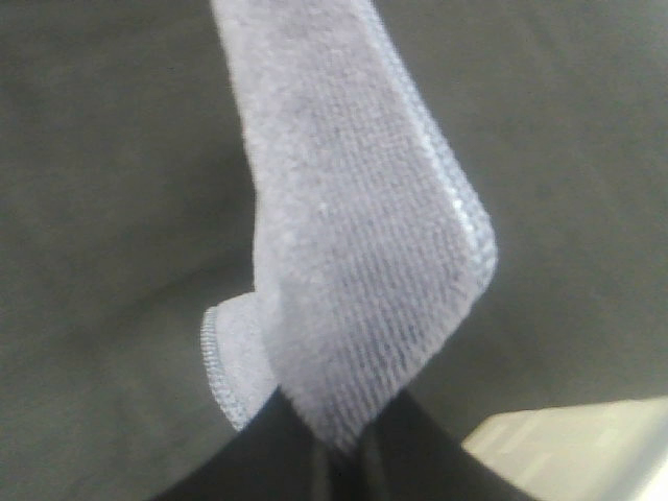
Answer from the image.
sensor-to-spot at (x=290, y=392) distance = 8.6 cm
the spot at (x=145, y=87) → the spot at (x=401, y=469) length = 44.5 cm
the spot at (x=582, y=311) z-depth = 53.3 cm
extra camera distance the spot at (x=145, y=87) compared to the spot at (x=395, y=411) = 36.6 cm
farther-by the spot at (x=174, y=410) vs the spot at (x=401, y=469) = 31.6 cm
the spot at (x=582, y=311) ↔ the spot at (x=290, y=392) distance = 51.9 cm
estimated depth of the spot at (x=662, y=92) = 67.3 cm
distance from the spot at (x=395, y=411) to the spot at (x=174, y=410) = 34.2 cm
